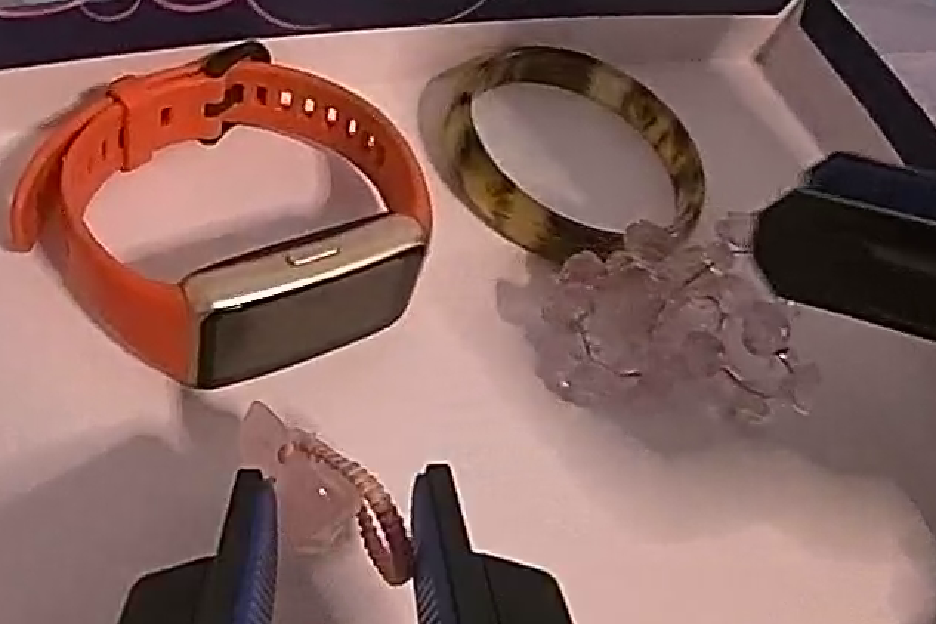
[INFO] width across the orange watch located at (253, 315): 0.066 m
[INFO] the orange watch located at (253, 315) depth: 0.139 m
